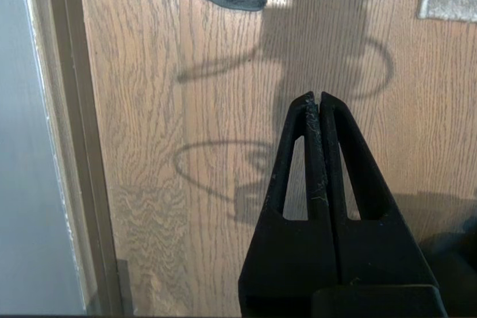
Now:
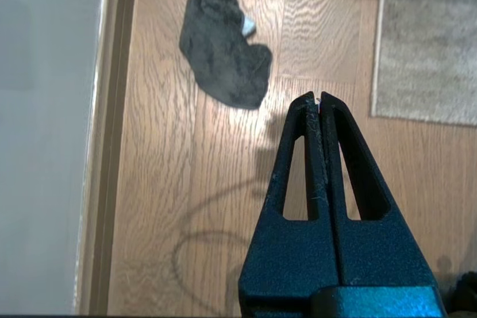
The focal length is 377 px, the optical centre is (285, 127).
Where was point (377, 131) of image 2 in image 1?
[425, 37]
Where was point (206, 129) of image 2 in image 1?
[195, 36]
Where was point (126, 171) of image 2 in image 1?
[102, 90]
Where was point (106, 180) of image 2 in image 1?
[78, 107]
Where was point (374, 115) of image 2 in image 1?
[424, 17]
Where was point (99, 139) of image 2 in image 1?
[54, 62]
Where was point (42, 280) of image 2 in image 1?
[20, 236]
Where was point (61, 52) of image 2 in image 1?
out of view
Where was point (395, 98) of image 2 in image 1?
out of view
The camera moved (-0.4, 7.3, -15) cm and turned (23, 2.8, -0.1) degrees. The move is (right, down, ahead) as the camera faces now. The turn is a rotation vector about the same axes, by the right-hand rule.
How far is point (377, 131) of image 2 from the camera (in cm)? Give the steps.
In image 1: (425, 37)
Lens distortion: small
Without the rotation = (425, 37) rotated by (-23, -2.8, 0.1) degrees = (403, 191)
Disparity in y = 191 - 131 = 60 px
Pixels from centre = 191 - 127 = 64 px
Depth = (focal length × move down - pixels from centre × move ahead) / disparity = (377 × 7.3 - 64 × (-15)) / 60 = (2752.1 - (-960)) / 60 = 3712.1 / 60 = 61.9 cm
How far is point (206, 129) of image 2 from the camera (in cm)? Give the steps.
In image 1: (195, 36)
Lens distortion: small
Without the rotation = (195, 36) rotated by (-23, -2.8, 0.1) degrees = (177, 189)
Disparity in y = 189 - 129 = 60 px
Pixels from centre = 189 - 127 = 62 px
Depth = (focal length × move down - pixels from centre × move ahead) / disparity = (377 × 7.3 - 62 × (-15)) / 60 = (2752.1 - (-930)) / 60 = 3682.1 / 60 = 61.4 cm
